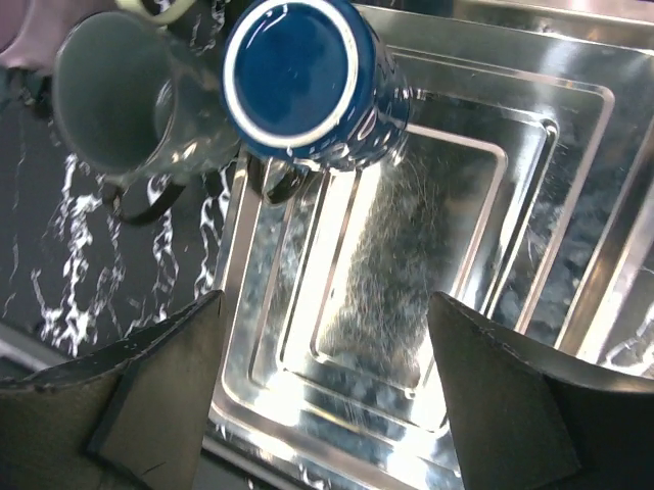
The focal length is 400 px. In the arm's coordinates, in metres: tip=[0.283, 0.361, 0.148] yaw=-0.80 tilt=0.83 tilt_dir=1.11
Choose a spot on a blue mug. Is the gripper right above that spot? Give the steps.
Blue mug: pixel (317, 92)
Going straight down, the gripper lands at: (395, 259)
Error right in the picture ~ -0.020 m
Error up in the picture ~ 0.090 m
Picture right, in the arm's axes = (cos(yaw), sin(yaw)) = (cos(-0.80), sin(-0.80)) = (0.697, -0.717)
Picture up, in the arm's axes = (-sin(yaw), cos(yaw)) = (0.717, 0.697)
Move = error right * picture right + error up * picture up = -0.020 * (0.697, -0.717) + 0.090 * (0.717, 0.697) = (0.051, 0.077) m
Goal = tip + move = (0.283, 0.361) + (0.051, 0.077) = (0.334, 0.438) m
Length of the move = sqrt(0.051**2 + 0.077**2) = 0.092 m
Lined up (within 0.02 m)? 0.092 >= 0.02, so no
